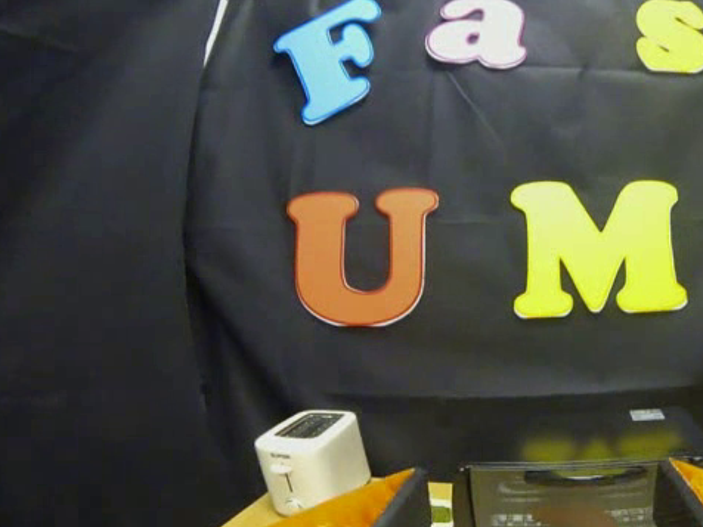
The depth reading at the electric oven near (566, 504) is forty-four centimetres.
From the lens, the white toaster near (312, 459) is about sixty-four centimetres away.
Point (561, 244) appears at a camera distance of seventy-nine centimetres.
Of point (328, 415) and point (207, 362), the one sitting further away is point (207, 362).
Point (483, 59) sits eighty-nine centimetres from the camera.
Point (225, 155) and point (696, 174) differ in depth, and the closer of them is point (696, 174).
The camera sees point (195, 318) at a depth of ninety-five centimetres.
